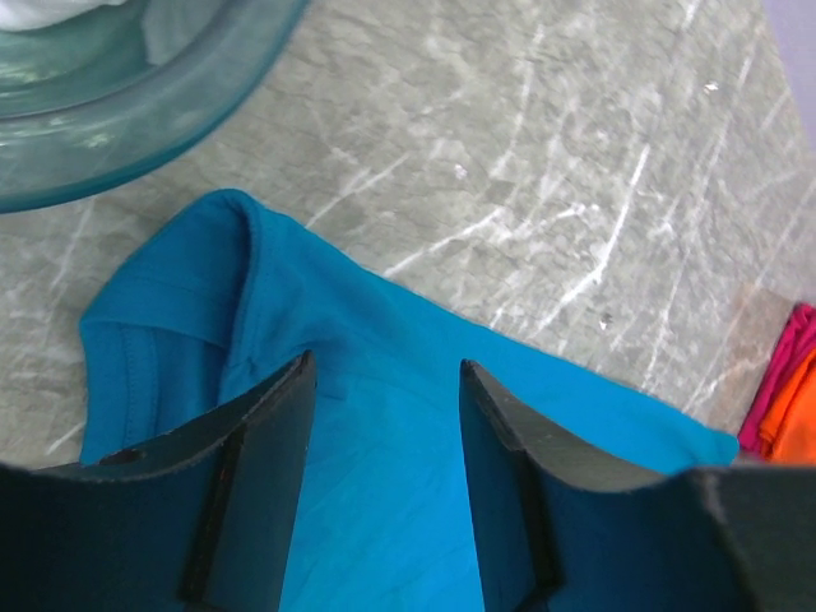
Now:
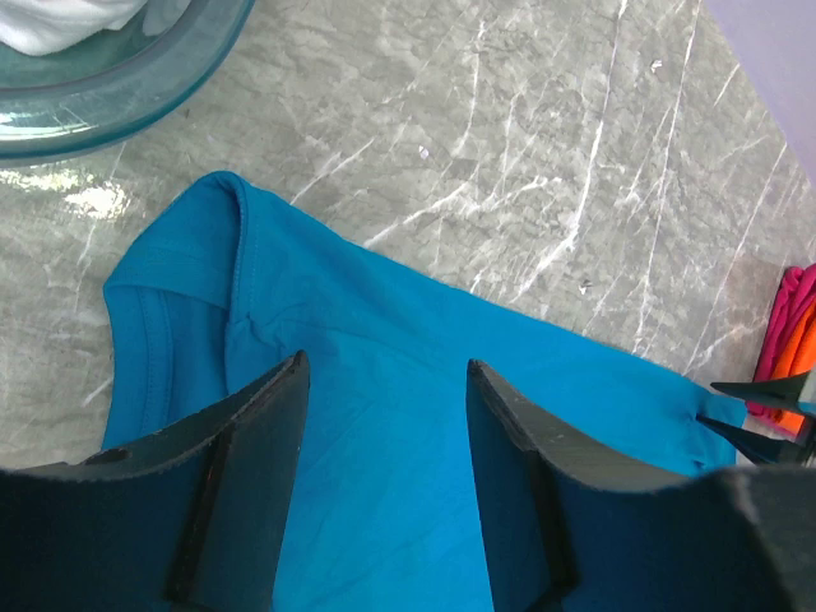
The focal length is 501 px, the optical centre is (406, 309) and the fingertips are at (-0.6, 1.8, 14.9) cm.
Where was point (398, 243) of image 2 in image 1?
[421, 273]
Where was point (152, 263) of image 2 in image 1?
[140, 295]
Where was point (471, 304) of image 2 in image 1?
[488, 339]
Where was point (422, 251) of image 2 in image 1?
[446, 282]
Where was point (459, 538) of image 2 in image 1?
[450, 579]
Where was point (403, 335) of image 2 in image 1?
[415, 374]
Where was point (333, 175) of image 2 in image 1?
[359, 194]
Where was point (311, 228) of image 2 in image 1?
[327, 255]
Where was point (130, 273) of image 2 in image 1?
[113, 307]
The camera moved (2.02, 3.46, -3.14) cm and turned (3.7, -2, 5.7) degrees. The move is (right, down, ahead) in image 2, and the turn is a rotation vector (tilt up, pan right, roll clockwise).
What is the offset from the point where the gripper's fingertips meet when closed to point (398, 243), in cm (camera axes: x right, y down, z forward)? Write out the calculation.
Match in image 1: (421, 273)
Lens distortion: small
Corrected for the turn = (421, 273) rotated by (-3.7, 2, -5.7) degrees = (436, 303)
Shift in y = 303 - 243 = 60 px
Pixels from centre = 303 - 309 = -6 px
Depth = (focal length * move down - pixels from centre * move ahead) / shift = (501 * 3.46 - (-6) * (-3.14)) / 60 = (1733.46 - 18.84) / 60 = 1714.62 / 60 = 28.6 cm
Right of the camera = (x - centre x) * depth / focal length = (398 - 406) * 28.6 / 501 = -0.5 cm
Down from the camera = (y - centre y) * depth / focal length = (243 - 309) * 28.6 / 501 = -3.8 cm
From the fingertips = (right, down, depth) - fingertips = (-0.5, -3.8, 28.6) - (-0.6, 1.8, 14.9) = (0.1, -5.6, 13.7) cm
If I closed now, would that point be between the fingertips? no
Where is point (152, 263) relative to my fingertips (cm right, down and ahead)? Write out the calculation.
Match in image 1: (140, 295)
Lens distortion: small
Corrected for the turn = (140, 295) rotated by (-3.7, 2, -5.7) degrees = (163, 353)
Shift in y = 353 - 263 = 90 px
Pixels from centre = 353 - 309 = 44 px
Depth = (focal length * move down - pixels from centre * move ahead) / shift = (501 * 3.46 - 44 * (-3.14)) / 90 = (1733.46 - (-138.16)) / 90 = 1871.62 / 90 = 20.8 cm
Right of the camera = (x - centre x) * depth / focal length = (152 - 406) * 20.8 / 501 = -10.5 cm
Down from the camera = (y - centre y) * depth / focal length = (263 - 309) * 20.8 / 501 = -1.9 cm
From the fingertips = (right, down, depth) - fingertips = (-10.5, -1.9, 20.8) - (-0.6, 1.8, 14.9) = (-9.9, -3.7, 5.9) cm
If I closed now, would that point be between the fingertips? no
